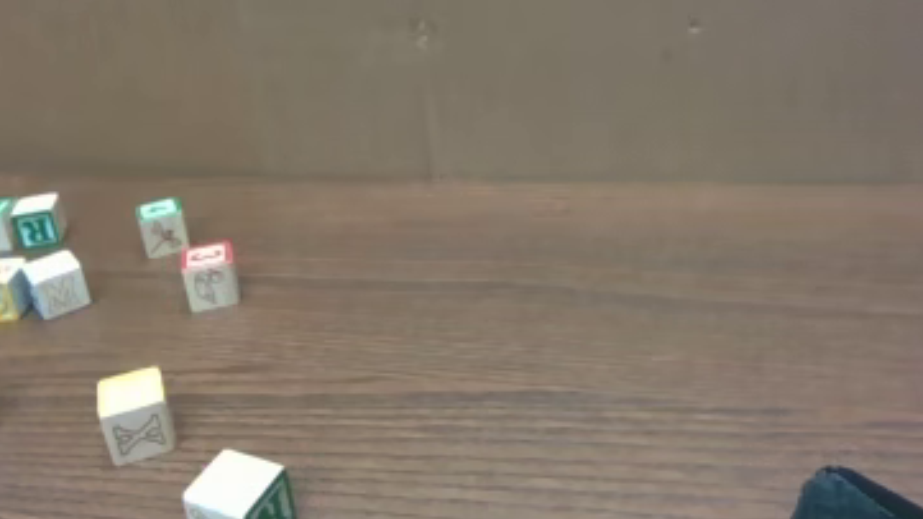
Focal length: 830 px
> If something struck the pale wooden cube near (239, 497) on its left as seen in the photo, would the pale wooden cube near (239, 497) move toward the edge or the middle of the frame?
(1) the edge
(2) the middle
2
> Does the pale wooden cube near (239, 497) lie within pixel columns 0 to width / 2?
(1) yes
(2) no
1
